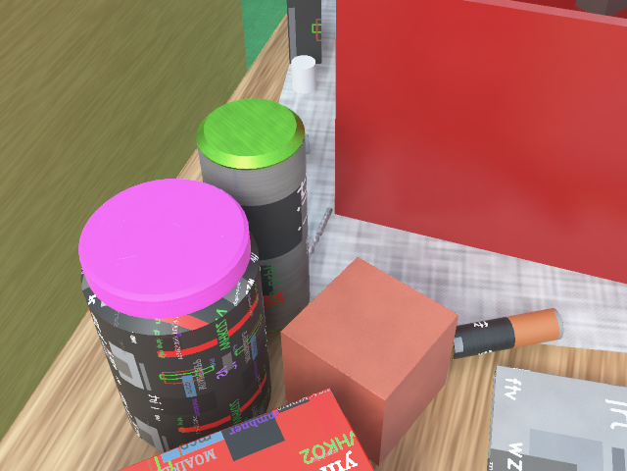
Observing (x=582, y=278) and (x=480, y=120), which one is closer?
(x=480, y=120)

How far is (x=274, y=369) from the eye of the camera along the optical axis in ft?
1.437

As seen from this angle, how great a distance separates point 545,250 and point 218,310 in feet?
0.791

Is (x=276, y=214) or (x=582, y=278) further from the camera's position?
(x=582, y=278)

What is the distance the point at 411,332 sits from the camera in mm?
377

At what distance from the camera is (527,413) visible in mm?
403

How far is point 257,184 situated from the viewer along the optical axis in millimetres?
367

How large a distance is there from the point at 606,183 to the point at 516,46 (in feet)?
0.320

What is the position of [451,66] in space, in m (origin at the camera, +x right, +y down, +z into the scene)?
(0.073, -0.090, 0.412)

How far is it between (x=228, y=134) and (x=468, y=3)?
13.6 centimetres

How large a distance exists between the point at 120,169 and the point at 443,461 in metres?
0.891

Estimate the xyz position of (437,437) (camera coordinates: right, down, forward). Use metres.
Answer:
(0.065, 0.106, 0.407)

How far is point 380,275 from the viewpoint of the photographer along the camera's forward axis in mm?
403

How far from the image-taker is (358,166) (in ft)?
1.592

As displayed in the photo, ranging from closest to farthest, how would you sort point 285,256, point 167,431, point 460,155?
point 167,431 < point 285,256 < point 460,155

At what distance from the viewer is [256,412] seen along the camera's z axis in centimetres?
39.8

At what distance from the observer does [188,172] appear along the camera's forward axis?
556mm
